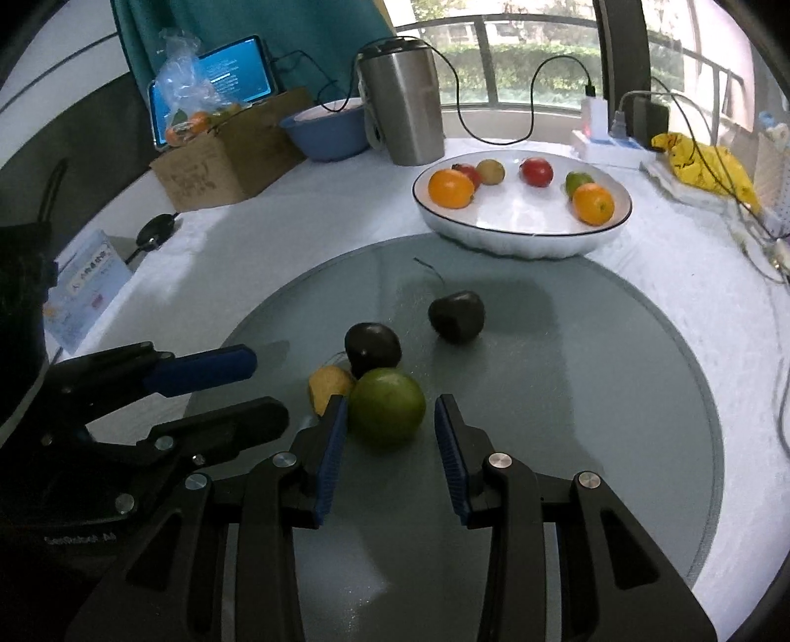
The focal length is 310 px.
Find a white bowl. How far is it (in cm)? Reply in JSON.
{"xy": [511, 217], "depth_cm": 21.5}
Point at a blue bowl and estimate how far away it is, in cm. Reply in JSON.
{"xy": [330, 137], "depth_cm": 37.0}
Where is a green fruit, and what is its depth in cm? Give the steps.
Position in the image: (385, 402)
Endpoints: (353, 390), (419, 427)
Span in the image = sqrt((419 - 353)**2 + (427 - 390)**2) = 76 px
Actual span ~ 3.0 cm
Depth = focal length * actual span / span in the image = 310 * 3.0 / 76 = 12.2 cm
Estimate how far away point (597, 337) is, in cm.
13.4
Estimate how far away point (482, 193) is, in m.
0.248
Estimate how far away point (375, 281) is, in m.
0.205
